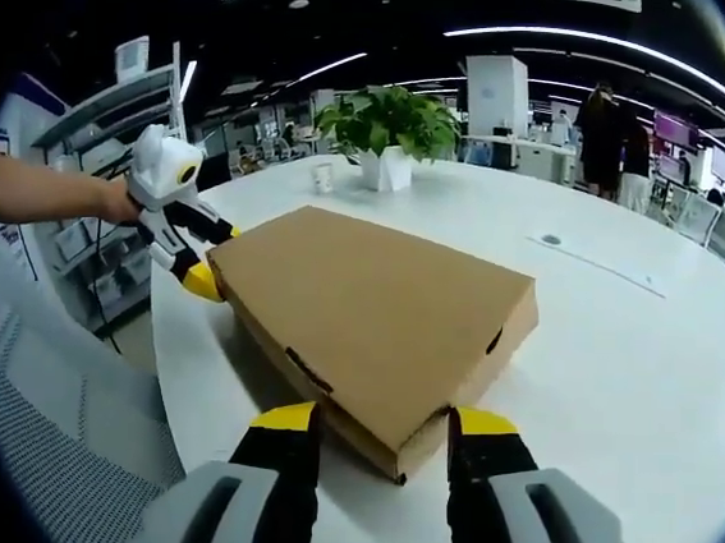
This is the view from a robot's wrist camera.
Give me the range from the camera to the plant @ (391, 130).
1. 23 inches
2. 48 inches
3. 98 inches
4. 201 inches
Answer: 1.
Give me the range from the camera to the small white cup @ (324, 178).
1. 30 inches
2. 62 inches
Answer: 1.
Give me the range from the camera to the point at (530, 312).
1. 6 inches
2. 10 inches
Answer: 1.
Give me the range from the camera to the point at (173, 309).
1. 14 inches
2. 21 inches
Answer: 1.
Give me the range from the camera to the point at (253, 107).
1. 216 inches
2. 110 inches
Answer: 1.
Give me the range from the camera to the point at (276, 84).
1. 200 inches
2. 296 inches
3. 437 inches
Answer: 1.
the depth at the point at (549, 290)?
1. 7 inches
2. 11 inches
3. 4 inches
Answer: 2.
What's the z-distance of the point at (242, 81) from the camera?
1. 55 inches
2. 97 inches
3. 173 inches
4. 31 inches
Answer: 3.
